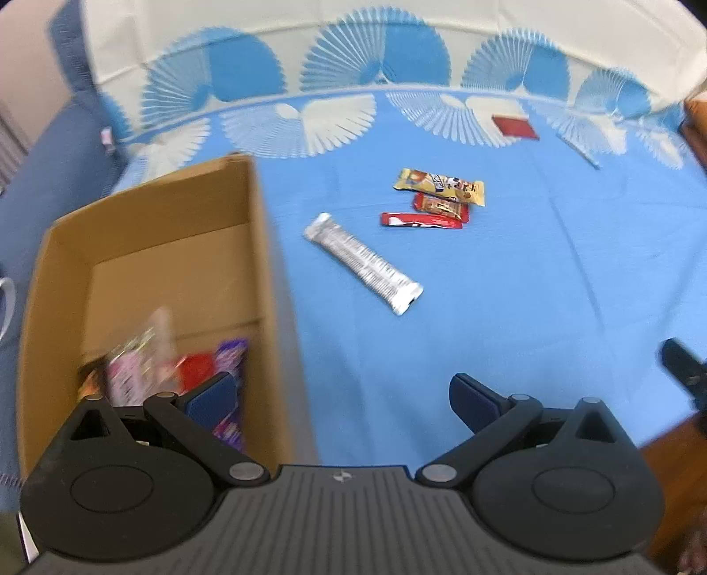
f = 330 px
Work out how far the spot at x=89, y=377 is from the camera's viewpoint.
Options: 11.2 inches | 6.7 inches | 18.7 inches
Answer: 11.2 inches
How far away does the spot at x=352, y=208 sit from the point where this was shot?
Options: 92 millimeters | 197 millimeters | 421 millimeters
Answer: 421 millimeters
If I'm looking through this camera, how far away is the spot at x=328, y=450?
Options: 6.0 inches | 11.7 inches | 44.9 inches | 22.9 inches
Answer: 11.7 inches
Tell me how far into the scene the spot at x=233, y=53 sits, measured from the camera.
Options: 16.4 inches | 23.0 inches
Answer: 16.4 inches
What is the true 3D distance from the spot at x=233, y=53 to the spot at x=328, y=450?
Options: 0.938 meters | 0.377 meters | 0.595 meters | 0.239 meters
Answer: 0.595 meters
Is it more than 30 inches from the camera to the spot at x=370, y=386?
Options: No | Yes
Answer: No
